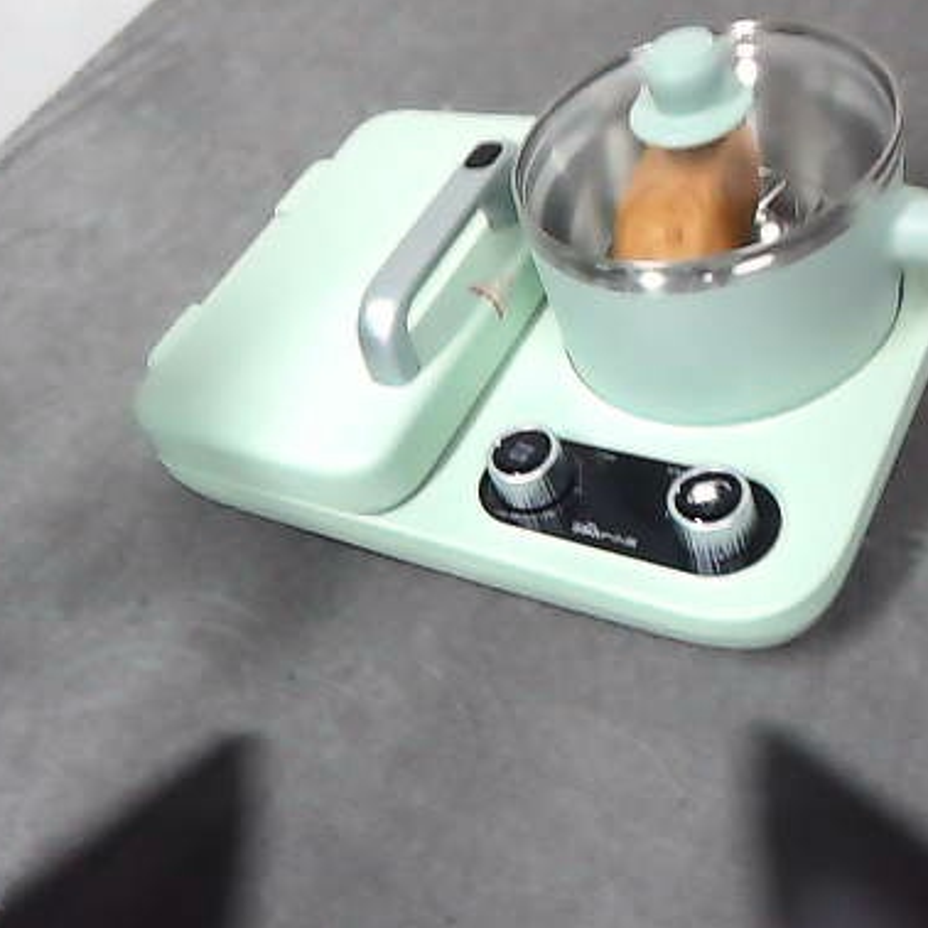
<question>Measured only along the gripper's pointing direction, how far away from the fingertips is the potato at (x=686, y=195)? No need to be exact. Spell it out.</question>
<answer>thirty-six centimetres</answer>
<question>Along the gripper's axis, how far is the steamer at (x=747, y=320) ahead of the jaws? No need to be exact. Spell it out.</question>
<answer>thirty-two centimetres</answer>
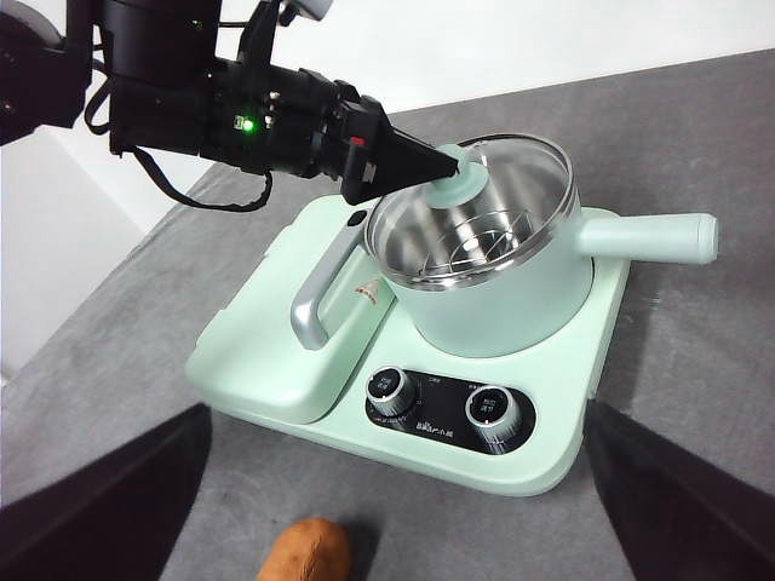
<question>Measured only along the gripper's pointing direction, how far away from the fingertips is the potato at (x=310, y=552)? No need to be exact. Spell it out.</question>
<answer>eighteen centimetres</answer>
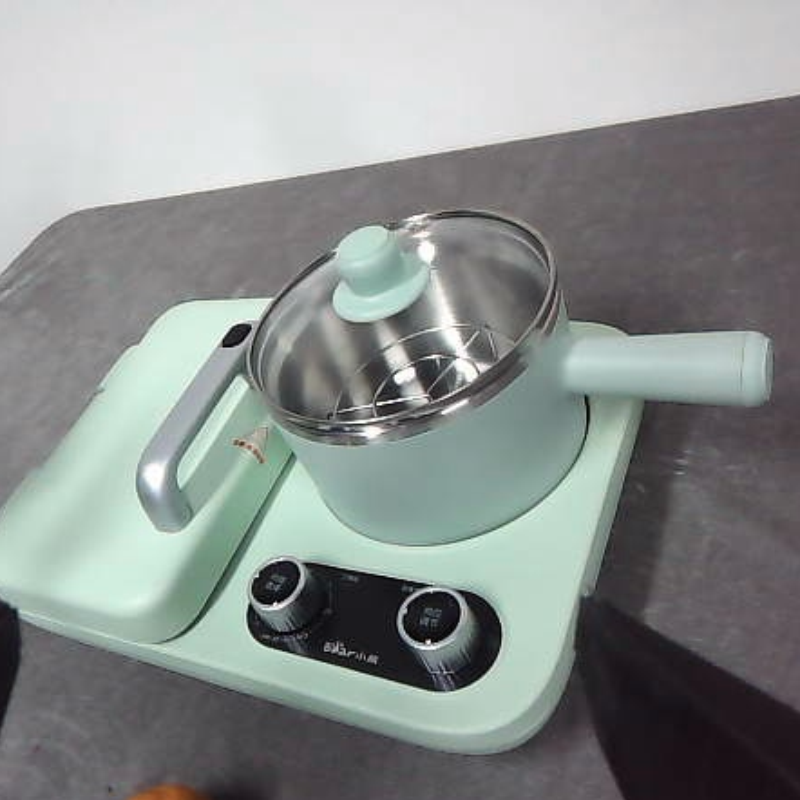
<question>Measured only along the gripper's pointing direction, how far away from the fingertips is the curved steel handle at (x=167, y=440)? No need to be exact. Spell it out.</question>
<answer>thirty-one centimetres</answer>
